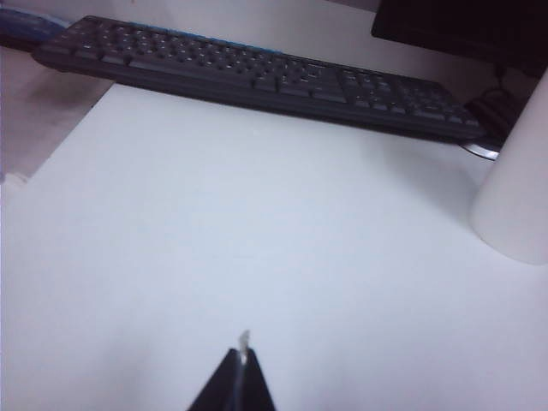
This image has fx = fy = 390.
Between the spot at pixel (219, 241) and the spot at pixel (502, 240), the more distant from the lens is the spot at pixel (502, 240).
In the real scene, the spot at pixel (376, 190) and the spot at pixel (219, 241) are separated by 0.145 meters, point to point.
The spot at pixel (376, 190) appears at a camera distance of 0.313 meters.
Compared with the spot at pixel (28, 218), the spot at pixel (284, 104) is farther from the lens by 0.162 meters.
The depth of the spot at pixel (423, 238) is 0.277 meters.
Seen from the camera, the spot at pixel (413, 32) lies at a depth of 0.383 meters.
